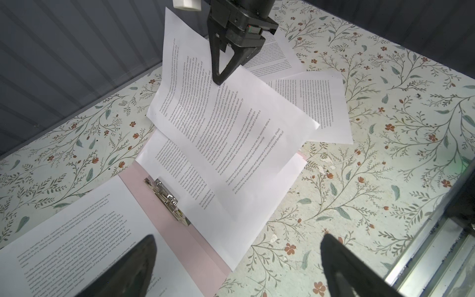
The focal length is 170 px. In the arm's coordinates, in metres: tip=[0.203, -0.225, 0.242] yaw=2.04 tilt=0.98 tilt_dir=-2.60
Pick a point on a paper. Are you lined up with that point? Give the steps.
Paper: pixel (52, 262)
Going straight down, the gripper lands at: (250, 246)
Gap right in the picture ≈ -0.331 m
Gap up in the picture ≈ -0.019 m
Picture right, in the arm's axes = (cos(yaw), sin(yaw)) = (cos(2.04), sin(2.04)) = (-0.452, 0.892)
Picture up, in the arm's axes = (-sin(yaw), cos(yaw)) = (-0.892, -0.452)
Move = gap right · picture right + gap up · picture up = -0.331 · (-0.452, 0.892) + (-0.019) · (-0.892, -0.452) = (0.167, -0.287) m
New position = tip + move = (0.203, -0.225) + (0.167, -0.287) = (0.370, -0.512) m
Distance to move = √(0.167² + (-0.287)²) = 0.332 m
Lined up (within 0.02 m)? 0.332 ≥ 0.02, so no
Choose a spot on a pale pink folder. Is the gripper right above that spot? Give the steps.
Pale pink folder: pixel (208, 270)
Going straight down, the gripper lands at: (250, 246)
Gap right in the picture ≈ -0.073 m
Gap up in the picture ≈ -0.034 m
Picture right, in the arm's axes = (cos(yaw), sin(yaw)) = (cos(2.04), sin(2.04)) = (-0.452, 0.892)
Picture up, in the arm's axes = (-sin(yaw), cos(yaw)) = (-0.892, -0.452)
Move = gap right · picture right + gap up · picture up = -0.073 · (-0.452, 0.892) + (-0.034) · (-0.892, -0.452) = (0.063, -0.050) m
New position = tip + move = (0.203, -0.225) + (0.063, -0.050) = (0.266, -0.275) m
Distance to move = √(0.063² + (-0.050)²) = 0.080 m
Lined up (within 0.02 m)? 0.080 ≥ 0.02, so no
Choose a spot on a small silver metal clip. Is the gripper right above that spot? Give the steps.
Small silver metal clip: pixel (167, 198)
Going straight down, the gripper lands at: (250, 246)
Gap right in the picture ≈ -0.166 m
Gap up in the picture ≈ 0.082 m
Picture right, in the arm's axes = (cos(yaw), sin(yaw)) = (cos(2.04), sin(2.04)) = (-0.452, 0.892)
Picture up, in the arm's axes = (-sin(yaw), cos(yaw)) = (-0.892, -0.452)
Move = gap right · picture right + gap up · picture up = -0.166 · (-0.452, 0.892) + 0.082 · (-0.892, -0.452) = (0.002, -0.185) m
New position = tip + move = (0.203, -0.225) + (0.002, -0.185) = (0.205, -0.410) m
Distance to move = √(0.002² + (-0.185)²) = 0.185 m
Lined up (within 0.02 m)? 0.185 ≥ 0.02, so no
